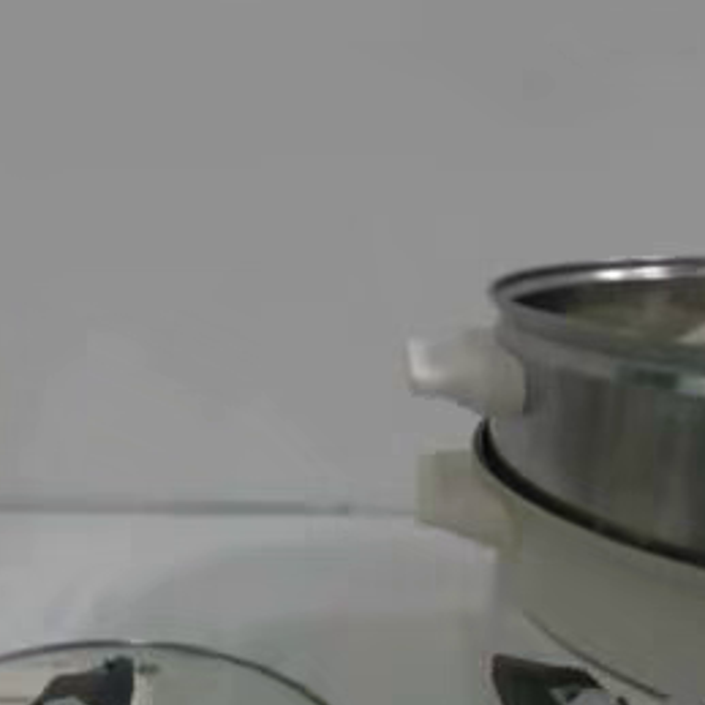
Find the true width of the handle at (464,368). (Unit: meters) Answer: Looks like 0.046 meters.
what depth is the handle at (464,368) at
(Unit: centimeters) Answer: Estimated at 36.4 centimeters.
